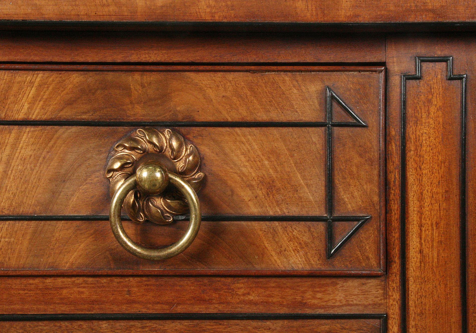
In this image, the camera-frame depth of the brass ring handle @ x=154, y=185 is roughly 11.9 in.
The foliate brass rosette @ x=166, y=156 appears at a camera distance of 12.9 in.
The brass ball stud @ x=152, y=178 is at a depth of 11.9 in.
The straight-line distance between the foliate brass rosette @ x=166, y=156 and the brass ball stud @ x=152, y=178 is 1.2 in.
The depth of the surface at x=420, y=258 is 12.9 in.
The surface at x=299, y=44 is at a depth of 13.0 in.
